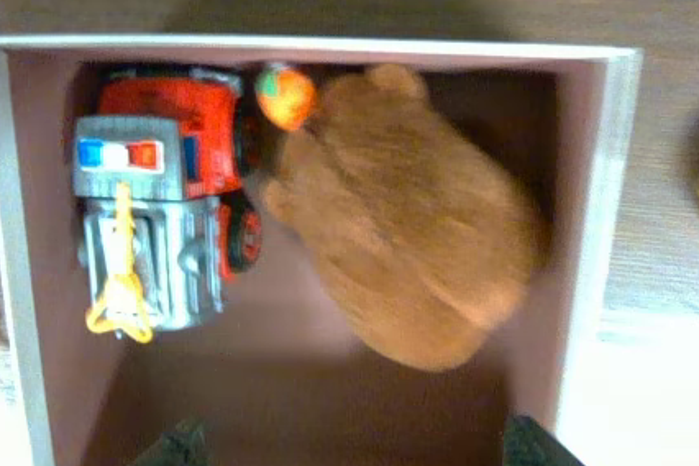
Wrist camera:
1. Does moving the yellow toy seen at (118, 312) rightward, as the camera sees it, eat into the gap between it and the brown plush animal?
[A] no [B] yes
[B]
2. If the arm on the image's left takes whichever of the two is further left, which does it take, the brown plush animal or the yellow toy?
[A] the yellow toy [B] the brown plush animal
[A]
